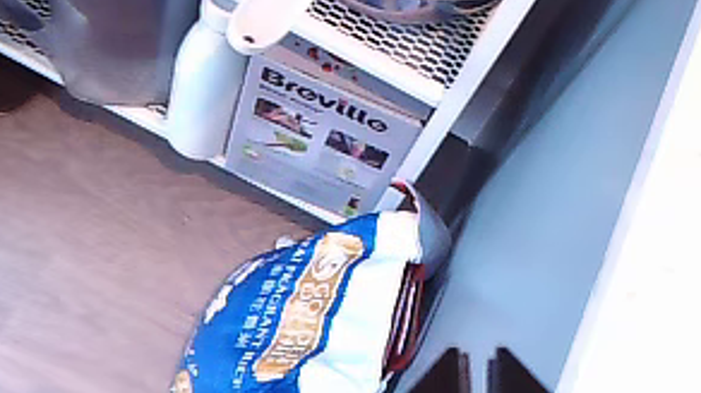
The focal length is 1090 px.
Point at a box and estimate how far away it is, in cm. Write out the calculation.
Location: (325, 135)
Edge pixels: (243, 94), (394, 169)
Size in the image = √((394 − 243)² + (169 − 94)²) = 169 px
Physical size ≈ 16.0 cm
Distance = focal length × physical size / size in the image = 1090 × 16.0 / 169 = 103.2 cm
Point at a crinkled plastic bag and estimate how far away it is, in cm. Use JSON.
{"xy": [303, 329], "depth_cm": 103.4}
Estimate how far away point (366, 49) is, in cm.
90.0
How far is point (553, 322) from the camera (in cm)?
43.4
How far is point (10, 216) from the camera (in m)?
1.223
